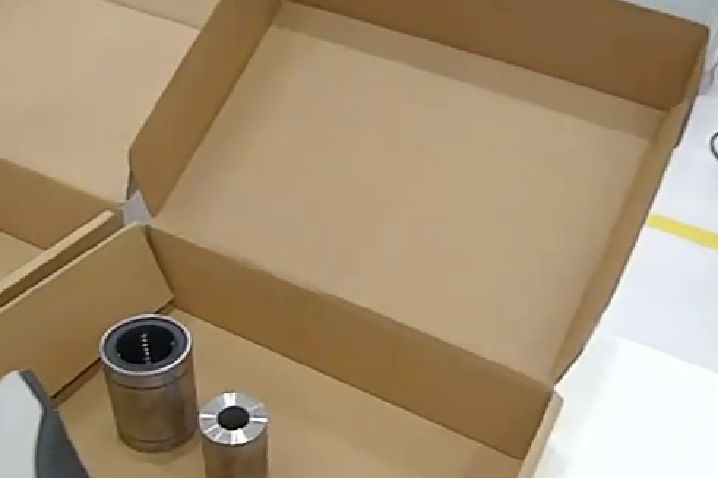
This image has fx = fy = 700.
the cylinder at <145, 350>, width
A rough figure will do. About 46 millimeters
How long is the cylinder at <145, 350> please? A rough figure will do. About 82 millimeters
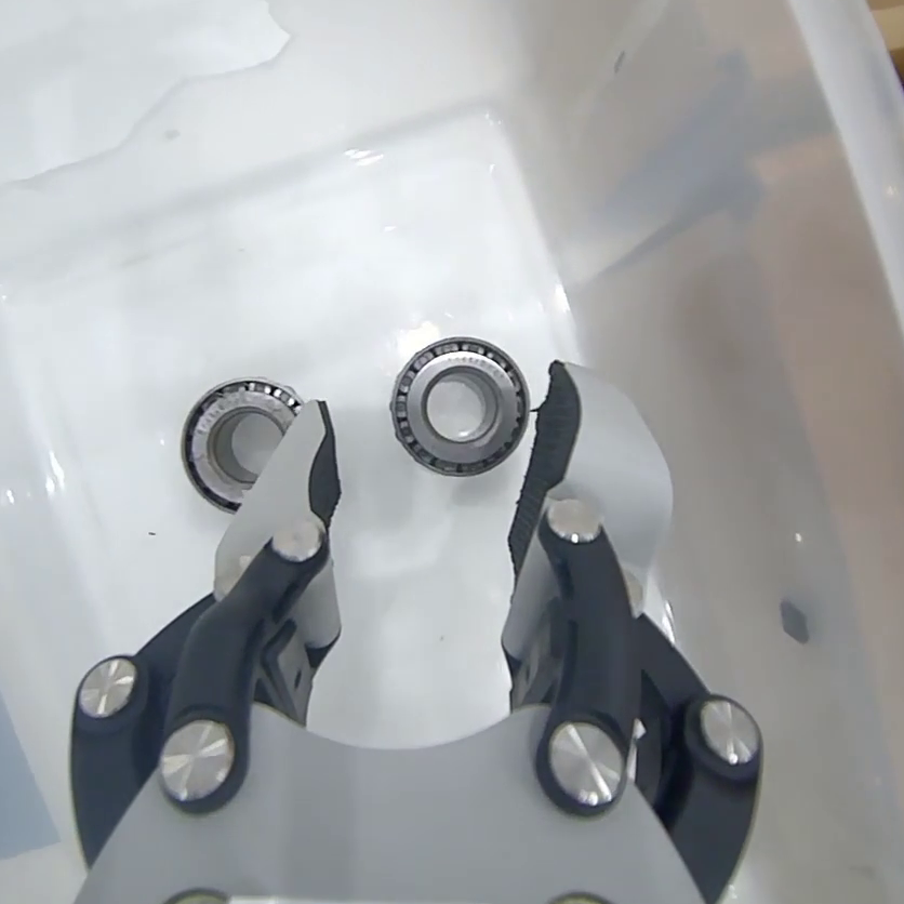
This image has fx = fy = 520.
the steel roller bearing at <459, 404>, width
A rough figure will do. About 38 millimeters
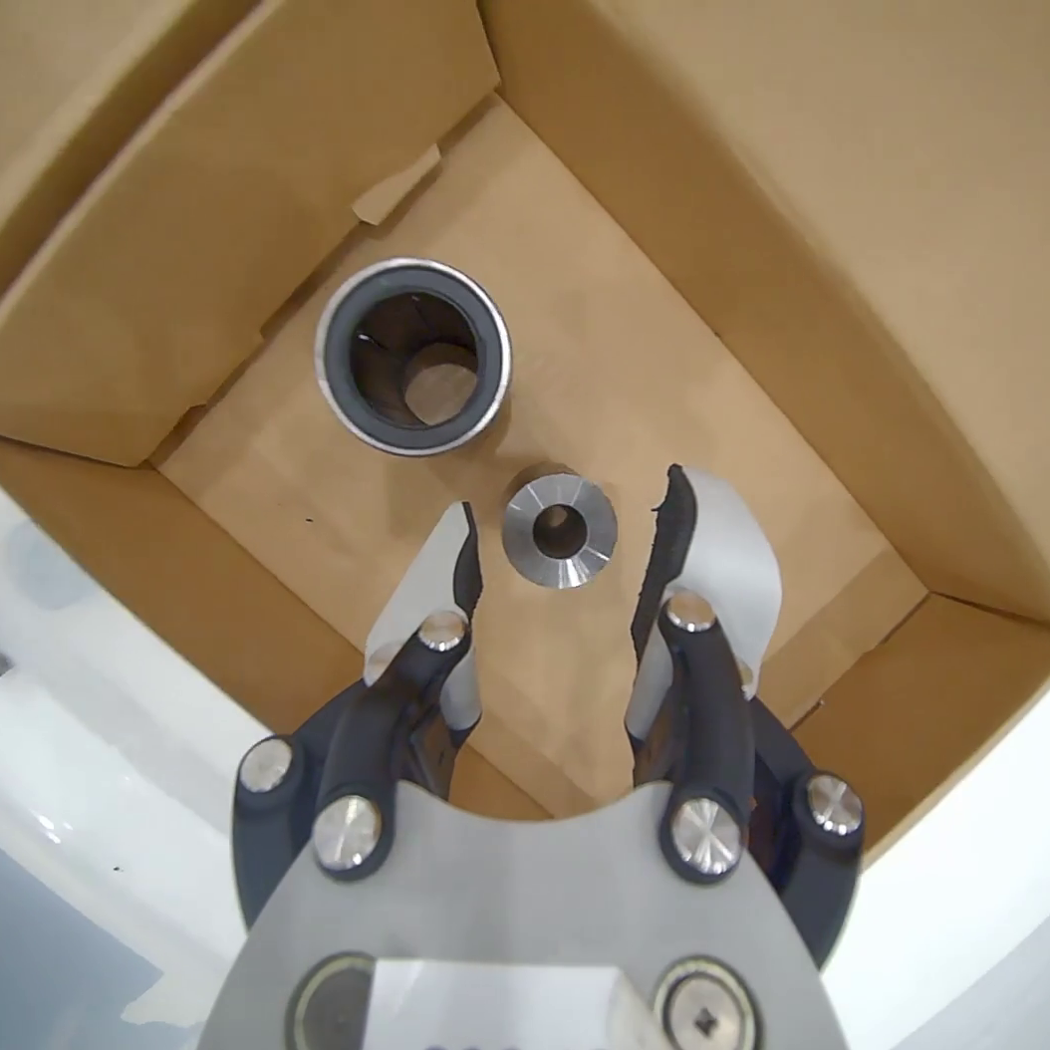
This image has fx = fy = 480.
the grey steel hollow cylinder at <432, 395>, width
A rough figure will do. About 50 millimeters
